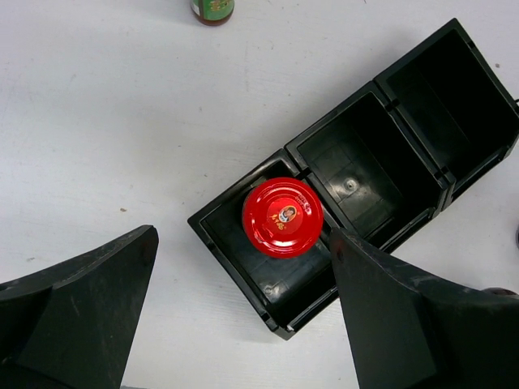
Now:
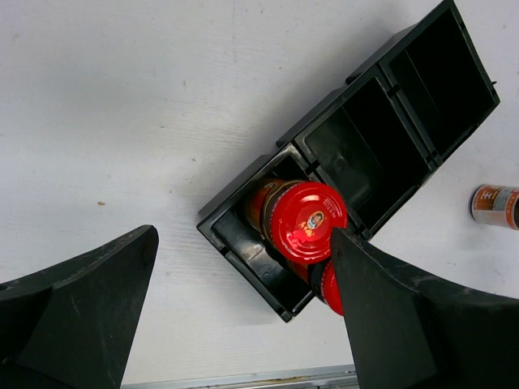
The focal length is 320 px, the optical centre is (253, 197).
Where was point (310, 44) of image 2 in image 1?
[318, 73]
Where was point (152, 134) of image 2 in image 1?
[170, 152]
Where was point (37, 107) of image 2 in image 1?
[83, 129]
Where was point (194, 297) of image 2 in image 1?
[199, 306]
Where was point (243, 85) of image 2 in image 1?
[254, 110]
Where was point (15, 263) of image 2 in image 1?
[51, 256]
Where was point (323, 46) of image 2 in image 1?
[331, 75]
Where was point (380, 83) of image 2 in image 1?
[378, 98]
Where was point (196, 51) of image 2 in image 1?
[212, 83]
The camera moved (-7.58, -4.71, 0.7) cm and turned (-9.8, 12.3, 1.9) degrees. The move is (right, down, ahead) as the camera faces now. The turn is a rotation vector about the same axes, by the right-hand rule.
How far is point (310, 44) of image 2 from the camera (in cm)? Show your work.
Match in image 1: (318, 73)
Lens distortion: small
Without the rotation = (318, 73) rotated by (9.8, -12.3, -1.9) degrees = (245, 7)
Parallax in x = 245 - 310 = -65 px
Pixels from centre = 245 - 253 = -8 px
Depth = (focal length × move right - pixels from centre × move ahead) / parallax = (320 × (-7.58) - (-8) × 0.7) / (-65) = (-2425.6 - (-5.6)) / (-65) = -2420 / (-65) = 37.2 cm
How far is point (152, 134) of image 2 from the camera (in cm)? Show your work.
Match in image 1: (170, 152)
Lens distortion: small
Without the rotation = (170, 152) rotated by (9.8, -12.3, -1.9) degrees = (83, 92)
Parallax in x = 83 - 152 = -69 px
Pixels from centre = 83 - 253 = -170 px
Depth = (focal length × move right - pixels from centre × move ahead) / parallax = (320 × (-7.58) - (-170) × 0.7) / (-69) = (-2425.6 - (-119)) / (-69) = -2306.6 / (-69) = 33.4 cm
